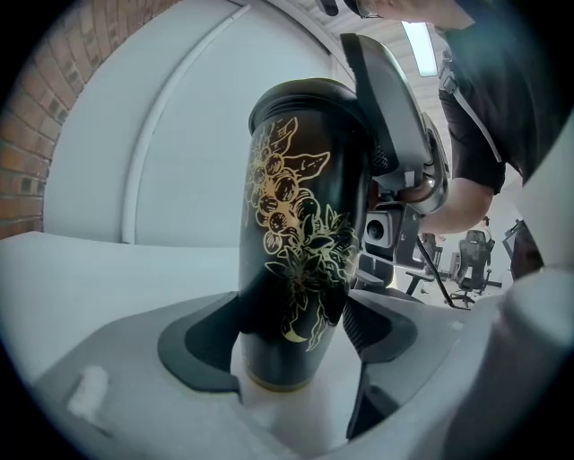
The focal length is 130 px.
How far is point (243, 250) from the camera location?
0.088 m

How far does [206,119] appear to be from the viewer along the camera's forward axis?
38.2 centimetres

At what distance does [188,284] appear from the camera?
21.4 centimetres

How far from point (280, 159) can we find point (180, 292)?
26.4cm

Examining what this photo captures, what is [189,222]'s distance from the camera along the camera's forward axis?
1.356ft

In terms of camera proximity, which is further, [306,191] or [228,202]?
[228,202]

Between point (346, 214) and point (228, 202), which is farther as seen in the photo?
point (228, 202)

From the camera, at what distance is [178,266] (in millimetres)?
260

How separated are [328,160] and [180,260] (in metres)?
0.395

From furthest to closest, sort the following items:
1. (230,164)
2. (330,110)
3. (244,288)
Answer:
(230,164)
(244,288)
(330,110)

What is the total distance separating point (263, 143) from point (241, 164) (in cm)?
50.8

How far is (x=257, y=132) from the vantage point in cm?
8.0

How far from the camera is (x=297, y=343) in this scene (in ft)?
0.256

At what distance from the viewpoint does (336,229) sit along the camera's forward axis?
72mm

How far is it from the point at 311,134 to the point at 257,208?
0.169 ft

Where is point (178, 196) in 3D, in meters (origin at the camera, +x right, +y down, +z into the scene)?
(-0.371, -0.105, 0.376)

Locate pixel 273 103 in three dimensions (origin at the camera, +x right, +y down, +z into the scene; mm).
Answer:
(-10, -83, 72)

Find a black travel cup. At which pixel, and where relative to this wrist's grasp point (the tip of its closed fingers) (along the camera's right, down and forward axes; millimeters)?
(295,243), offset (-4, -45, -39)
